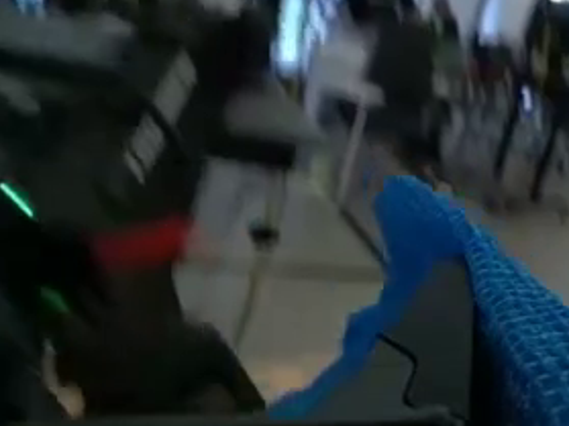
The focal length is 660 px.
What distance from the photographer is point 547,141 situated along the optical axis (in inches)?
174.06

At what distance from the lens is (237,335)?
2.42 metres

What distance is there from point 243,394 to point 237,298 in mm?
2400

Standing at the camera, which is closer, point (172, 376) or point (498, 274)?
point (498, 274)

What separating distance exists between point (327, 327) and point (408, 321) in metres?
2.52

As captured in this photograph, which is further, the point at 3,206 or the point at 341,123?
the point at 341,123

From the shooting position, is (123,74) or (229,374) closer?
(229,374)

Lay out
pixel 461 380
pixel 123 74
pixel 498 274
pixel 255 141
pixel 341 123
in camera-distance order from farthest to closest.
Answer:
1. pixel 341 123
2. pixel 255 141
3. pixel 123 74
4. pixel 498 274
5. pixel 461 380

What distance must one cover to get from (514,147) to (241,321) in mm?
2853

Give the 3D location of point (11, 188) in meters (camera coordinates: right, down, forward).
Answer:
(-0.100, -0.010, 0.269)

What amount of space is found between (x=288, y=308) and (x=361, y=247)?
79.8cm

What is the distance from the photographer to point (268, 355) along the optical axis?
2.33 meters

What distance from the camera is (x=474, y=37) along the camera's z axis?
15.221 feet

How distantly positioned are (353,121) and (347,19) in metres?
0.62

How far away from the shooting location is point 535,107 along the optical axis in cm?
436.5

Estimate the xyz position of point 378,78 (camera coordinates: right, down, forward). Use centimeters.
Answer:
(53.4, -76.3, 371.5)

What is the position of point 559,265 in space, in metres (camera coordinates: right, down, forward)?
(1.546, 0.306, 3.575)

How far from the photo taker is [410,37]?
3767mm

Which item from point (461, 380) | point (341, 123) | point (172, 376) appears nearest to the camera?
point (461, 380)

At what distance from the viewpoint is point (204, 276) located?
2773 millimetres

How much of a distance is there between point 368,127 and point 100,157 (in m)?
3.71

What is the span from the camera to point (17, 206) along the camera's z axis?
274 millimetres

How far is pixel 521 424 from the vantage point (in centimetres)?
7.1
